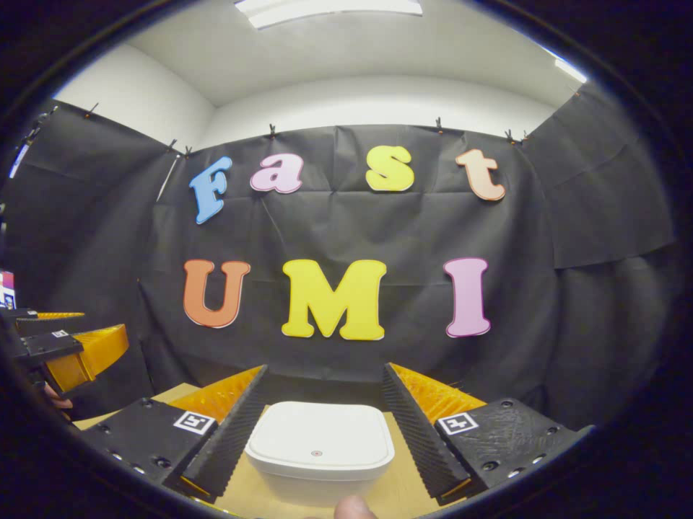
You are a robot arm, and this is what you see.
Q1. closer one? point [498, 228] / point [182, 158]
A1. Point [498, 228]

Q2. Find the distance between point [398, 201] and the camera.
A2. 80.8 centimetres

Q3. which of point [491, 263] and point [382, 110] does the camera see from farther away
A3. Point [382, 110]

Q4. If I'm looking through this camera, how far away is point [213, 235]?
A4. 81.9 centimetres

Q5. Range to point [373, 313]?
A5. 72.3 centimetres

